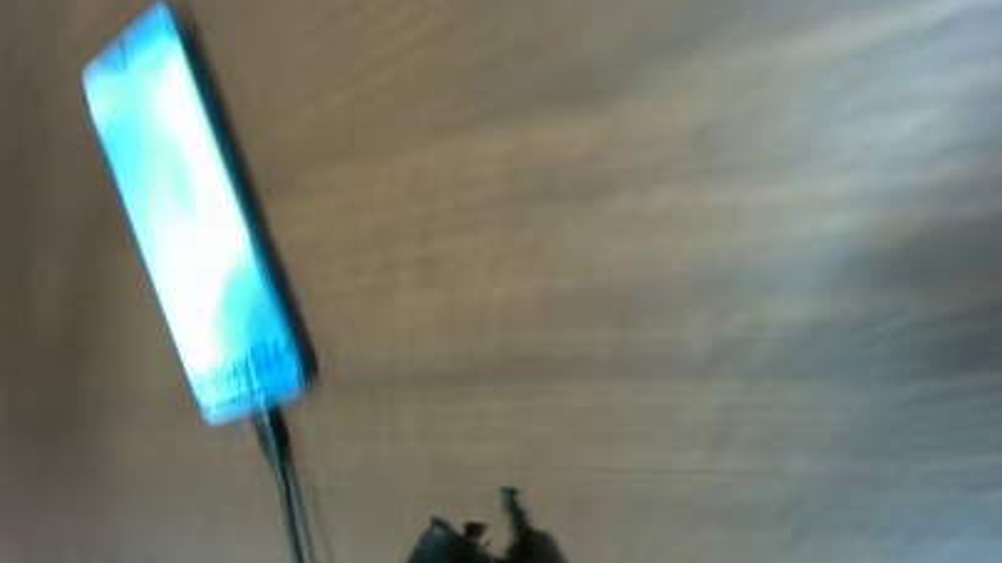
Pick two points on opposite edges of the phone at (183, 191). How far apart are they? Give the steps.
True size: about 16.6 cm
Opposite edges: (125, 31), (264, 413)
Size in the image = sqrt((264 - 125)^2 + (413 - 31)^2) = 407 px
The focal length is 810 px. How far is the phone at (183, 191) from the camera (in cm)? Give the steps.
Depth = focal length * true size / size in the image = 810 * 16.6 / 407 = 33.0 cm
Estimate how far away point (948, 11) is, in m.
0.182
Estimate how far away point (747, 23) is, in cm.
20.6
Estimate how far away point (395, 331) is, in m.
0.291
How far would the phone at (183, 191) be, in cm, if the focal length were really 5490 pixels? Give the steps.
Depth = focal length * true size / size in the image = 5490 * 16.6 / 407 = 223.9 cm
